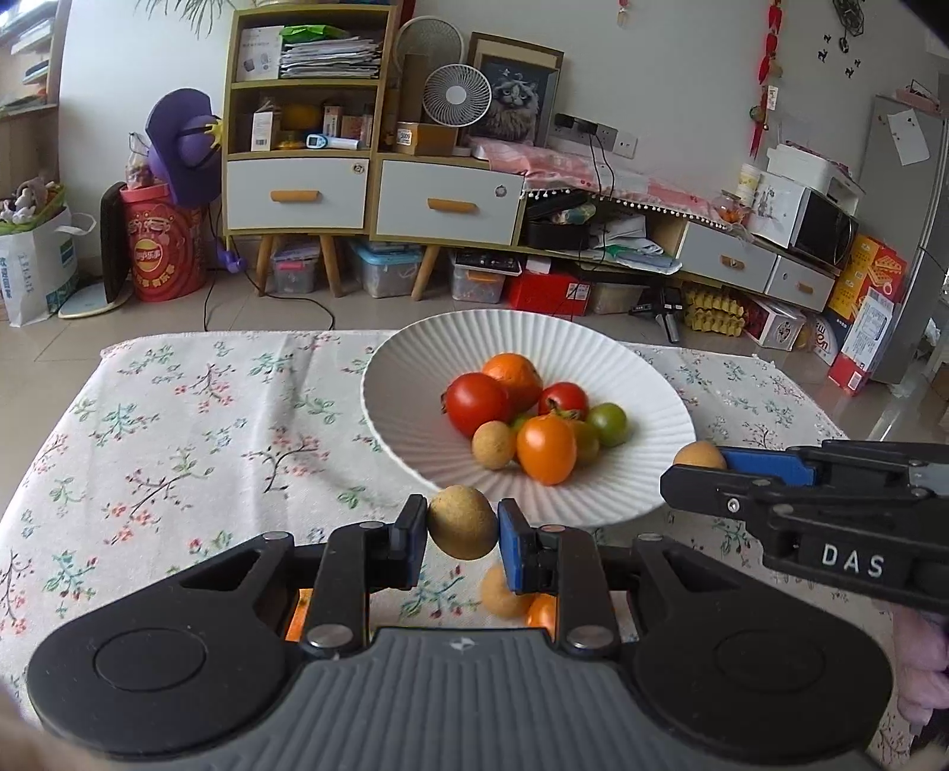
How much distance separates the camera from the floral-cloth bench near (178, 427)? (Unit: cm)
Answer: 25.4
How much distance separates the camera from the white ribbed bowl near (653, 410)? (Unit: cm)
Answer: 28.5
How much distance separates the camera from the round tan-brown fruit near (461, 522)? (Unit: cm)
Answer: 13.8
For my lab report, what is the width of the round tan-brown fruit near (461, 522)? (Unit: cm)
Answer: 2.2
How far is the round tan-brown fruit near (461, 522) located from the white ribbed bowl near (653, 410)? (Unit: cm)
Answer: 20.0
